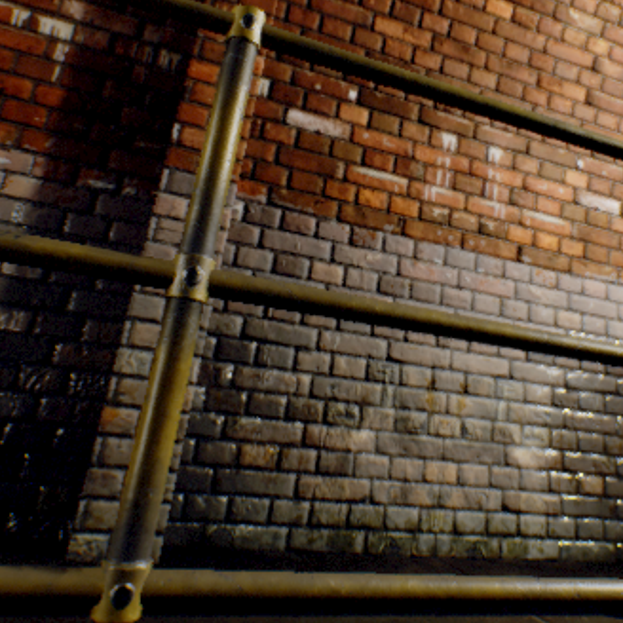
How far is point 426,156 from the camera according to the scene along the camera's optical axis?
2764 millimetres

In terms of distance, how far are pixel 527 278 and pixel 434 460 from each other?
0.96 meters

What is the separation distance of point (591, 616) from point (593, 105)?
2345 millimetres

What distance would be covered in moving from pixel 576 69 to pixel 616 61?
264 millimetres

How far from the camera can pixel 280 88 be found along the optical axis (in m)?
2.58

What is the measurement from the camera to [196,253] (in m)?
1.06

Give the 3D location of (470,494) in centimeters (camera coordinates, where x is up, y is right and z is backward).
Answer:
(-76, 69, -272)

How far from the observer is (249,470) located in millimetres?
2484

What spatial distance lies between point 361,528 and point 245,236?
1.25 meters

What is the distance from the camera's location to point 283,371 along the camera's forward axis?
2543mm

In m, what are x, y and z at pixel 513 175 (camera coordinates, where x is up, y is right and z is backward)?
(0.68, 1.02, -2.89)

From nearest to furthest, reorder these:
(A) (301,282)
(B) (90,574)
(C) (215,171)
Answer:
(B) (90,574)
(C) (215,171)
(A) (301,282)

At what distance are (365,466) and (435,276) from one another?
0.86 meters

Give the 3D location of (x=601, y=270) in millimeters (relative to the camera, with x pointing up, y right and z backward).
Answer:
(211, 1503, -3008)

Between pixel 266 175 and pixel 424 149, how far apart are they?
2.53 ft

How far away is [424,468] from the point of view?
267 centimetres

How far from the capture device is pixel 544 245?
2.92m

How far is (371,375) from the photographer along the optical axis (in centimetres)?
264

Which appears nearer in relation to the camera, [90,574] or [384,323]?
[90,574]

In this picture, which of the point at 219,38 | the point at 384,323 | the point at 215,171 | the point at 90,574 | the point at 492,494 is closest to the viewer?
the point at 90,574

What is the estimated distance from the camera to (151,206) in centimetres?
244

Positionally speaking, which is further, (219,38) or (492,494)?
(492,494)

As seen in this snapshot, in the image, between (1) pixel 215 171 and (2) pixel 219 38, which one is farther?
(2) pixel 219 38
